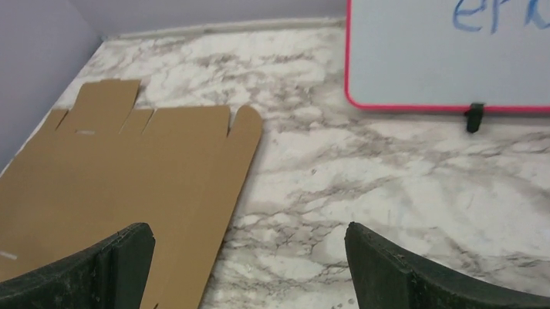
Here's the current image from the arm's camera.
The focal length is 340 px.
(1) What advance is still needed to bring the fingertips level with the whiteboard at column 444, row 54?
Solution: The approach depth from the fingertips to the whiteboard is about 27.0 centimeters.
(2) what sideways move puts the gripper in line with the whiteboard?
Solution: The left/right gap between the gripper fingers and the whiteboard measures 21.2 centimeters to the right.
